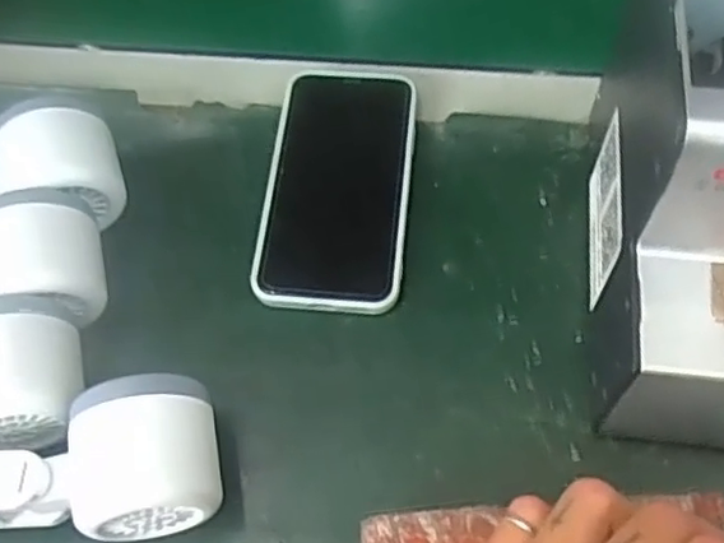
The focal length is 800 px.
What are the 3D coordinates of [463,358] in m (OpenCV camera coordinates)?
(0.048, 0.042, 0.382)

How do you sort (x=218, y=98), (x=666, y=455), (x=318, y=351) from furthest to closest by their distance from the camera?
(x=218, y=98) > (x=318, y=351) > (x=666, y=455)

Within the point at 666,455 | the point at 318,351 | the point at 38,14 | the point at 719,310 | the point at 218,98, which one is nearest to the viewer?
the point at 719,310

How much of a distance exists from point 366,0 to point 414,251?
46.1 centimetres

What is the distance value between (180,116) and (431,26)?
16.24 inches

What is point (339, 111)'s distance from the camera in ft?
1.459

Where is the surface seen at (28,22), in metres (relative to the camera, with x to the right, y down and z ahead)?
(-0.249, -0.186, 0.602)

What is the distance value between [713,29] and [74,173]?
0.297m

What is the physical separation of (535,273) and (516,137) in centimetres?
8.6

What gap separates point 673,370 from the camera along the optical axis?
0.293 meters

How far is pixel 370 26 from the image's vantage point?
796 mm

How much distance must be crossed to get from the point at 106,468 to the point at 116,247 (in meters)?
0.124

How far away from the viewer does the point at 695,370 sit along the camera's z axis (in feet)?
0.960

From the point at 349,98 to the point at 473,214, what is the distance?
0.097m

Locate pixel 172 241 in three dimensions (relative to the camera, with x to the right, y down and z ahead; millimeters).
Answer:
(-96, -15, 410)

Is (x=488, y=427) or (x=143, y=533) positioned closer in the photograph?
(x=143, y=533)

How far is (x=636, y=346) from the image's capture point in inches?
11.77

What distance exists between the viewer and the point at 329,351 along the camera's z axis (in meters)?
0.392

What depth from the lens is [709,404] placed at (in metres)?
0.320

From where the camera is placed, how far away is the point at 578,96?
463 millimetres

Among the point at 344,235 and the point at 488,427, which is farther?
the point at 344,235

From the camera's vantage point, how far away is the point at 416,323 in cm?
39.3
